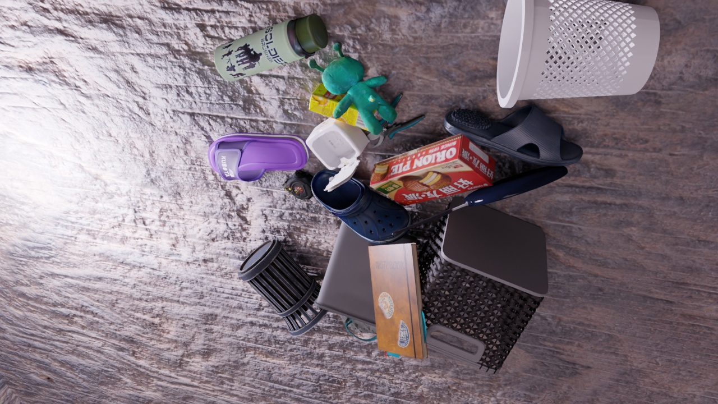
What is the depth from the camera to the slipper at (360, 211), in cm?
114.3
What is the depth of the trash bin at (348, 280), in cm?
123.2
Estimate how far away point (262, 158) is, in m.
1.157
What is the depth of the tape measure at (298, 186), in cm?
123.1
